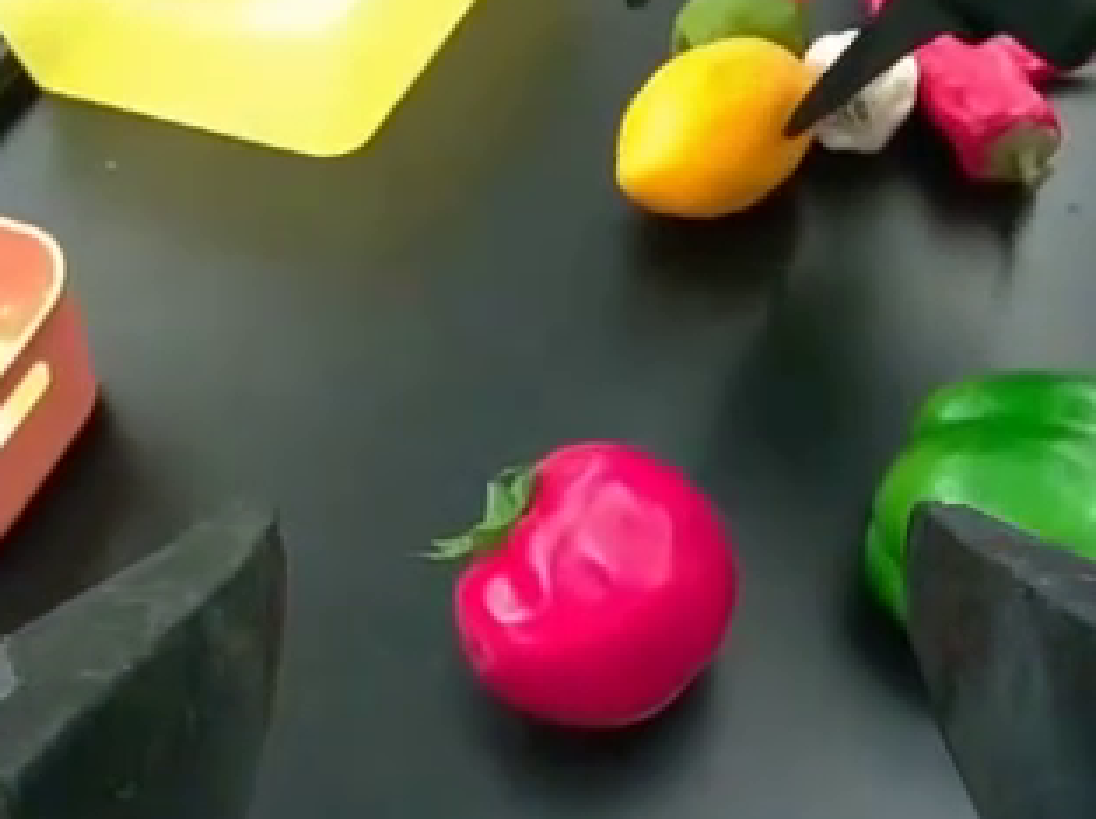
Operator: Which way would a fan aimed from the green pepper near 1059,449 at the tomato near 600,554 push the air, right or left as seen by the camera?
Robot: left
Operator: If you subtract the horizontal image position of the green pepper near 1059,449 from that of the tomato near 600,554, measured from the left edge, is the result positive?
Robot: no
